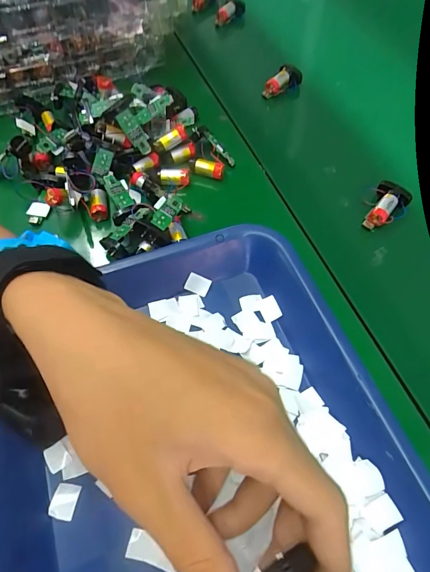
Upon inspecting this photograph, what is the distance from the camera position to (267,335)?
0.295m

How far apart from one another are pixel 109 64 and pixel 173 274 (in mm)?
310

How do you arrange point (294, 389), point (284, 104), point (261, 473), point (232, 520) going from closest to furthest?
1. point (261, 473)
2. point (232, 520)
3. point (294, 389)
4. point (284, 104)

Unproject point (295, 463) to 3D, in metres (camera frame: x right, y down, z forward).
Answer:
(0.028, 0.061, 0.127)

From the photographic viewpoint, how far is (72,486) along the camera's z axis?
24.2 cm

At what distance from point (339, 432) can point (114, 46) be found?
0.466 m

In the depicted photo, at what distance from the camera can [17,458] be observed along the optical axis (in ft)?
0.809

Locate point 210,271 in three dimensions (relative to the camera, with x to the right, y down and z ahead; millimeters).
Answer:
(-4, -12, 315)

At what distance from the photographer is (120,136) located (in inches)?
14.45

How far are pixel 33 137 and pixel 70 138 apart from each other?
0.071 meters

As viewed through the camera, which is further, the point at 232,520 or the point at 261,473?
the point at 232,520

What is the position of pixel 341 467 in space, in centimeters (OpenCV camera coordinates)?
(8.3, 11.9, 24.2)

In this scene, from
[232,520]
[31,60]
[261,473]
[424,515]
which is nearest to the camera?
[261,473]

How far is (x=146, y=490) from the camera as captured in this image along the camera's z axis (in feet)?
0.434

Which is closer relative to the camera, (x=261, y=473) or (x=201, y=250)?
(x=261, y=473)

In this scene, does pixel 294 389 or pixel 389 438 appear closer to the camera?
pixel 389 438

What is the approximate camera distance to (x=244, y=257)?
31.7cm

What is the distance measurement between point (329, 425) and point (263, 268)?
134 millimetres

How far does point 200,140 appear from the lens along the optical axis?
394mm

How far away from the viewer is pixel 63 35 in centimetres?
39.8

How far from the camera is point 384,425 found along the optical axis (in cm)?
23.3

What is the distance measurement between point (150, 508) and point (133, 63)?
48.7cm

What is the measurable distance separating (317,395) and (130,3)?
44.2cm
